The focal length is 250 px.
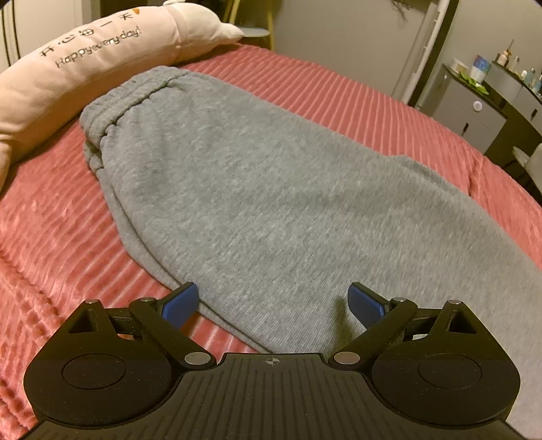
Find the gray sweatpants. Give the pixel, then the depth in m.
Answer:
(271,190), 0.211 m

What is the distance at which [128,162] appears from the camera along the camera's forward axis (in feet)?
0.59

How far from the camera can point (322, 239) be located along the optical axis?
198 millimetres

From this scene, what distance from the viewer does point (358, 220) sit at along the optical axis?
0.698 feet

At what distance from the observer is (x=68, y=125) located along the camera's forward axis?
245 millimetres

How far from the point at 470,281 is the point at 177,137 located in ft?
1.06

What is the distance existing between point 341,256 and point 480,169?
0.41m

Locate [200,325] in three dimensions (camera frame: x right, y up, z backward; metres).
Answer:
(-0.047, -0.065, -0.152)

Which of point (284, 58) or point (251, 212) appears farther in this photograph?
point (284, 58)

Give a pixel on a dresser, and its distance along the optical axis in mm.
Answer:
(474,112), 954 mm

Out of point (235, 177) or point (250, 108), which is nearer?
point (235, 177)

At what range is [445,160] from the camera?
336 millimetres

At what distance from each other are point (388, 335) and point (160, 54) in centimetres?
44.7

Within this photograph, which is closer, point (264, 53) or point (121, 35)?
point (121, 35)

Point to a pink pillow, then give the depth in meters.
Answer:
(85,68), 0.214 meters

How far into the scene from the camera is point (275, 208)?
0.20 metres

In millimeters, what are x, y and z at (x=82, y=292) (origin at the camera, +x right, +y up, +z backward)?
(-139, -49, -142)

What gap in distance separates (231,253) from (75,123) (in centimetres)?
30.2

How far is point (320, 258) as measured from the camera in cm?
19.0

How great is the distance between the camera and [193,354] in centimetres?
6.3
